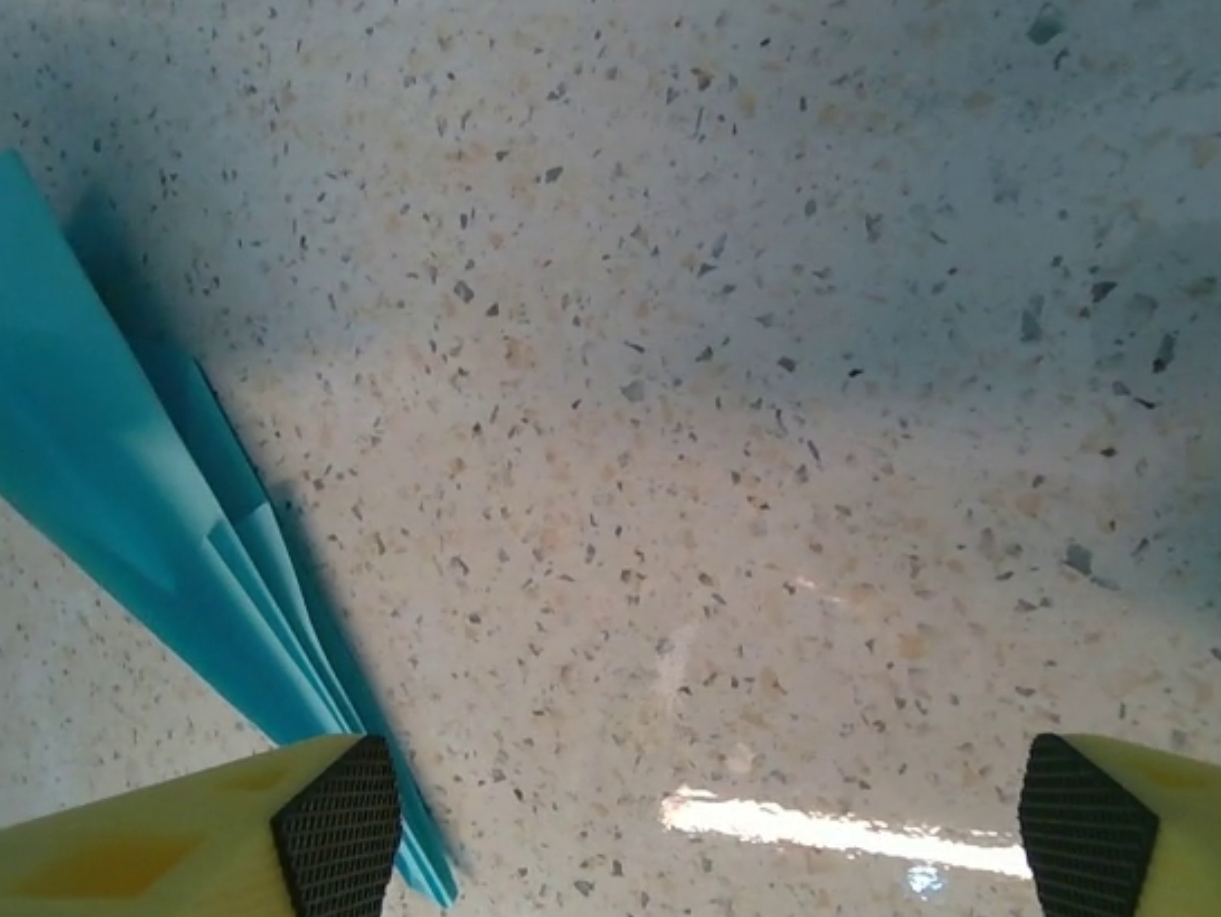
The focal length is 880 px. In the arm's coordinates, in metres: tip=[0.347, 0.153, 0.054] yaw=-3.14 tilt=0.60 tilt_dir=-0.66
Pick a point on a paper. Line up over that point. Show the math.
Paper: at (108, 443)
Spot straight below the gripper: (849, 653)
Gap right in the picture ≈ -0.168 m
Gap up in the picture ≈ 0.027 m
Picture right, in the arm's axes = (cos(yaw), sin(yaw)) = (cos(-3.14), sin(-3.14)) = (-1.000, -0.002)
Picture up, in the arm's axes = (-sin(yaw), cos(yaw)) = (0.002, -1.000)
Move = gap right × picture right + gap up × picture up = -0.168 × (-1.000, -0.002) + 0.027 × (0.002, -1.000) = (0.168, -0.027) m
Target = tip + move = (0.347, 0.153) + (0.168, -0.027) = (0.515, 0.126) m
Distance to move = √(0.168² + (-0.027)²) = 0.170 m
Lined up before the move (within 0.02 m)? 0.170 ≥ 0.02, so no
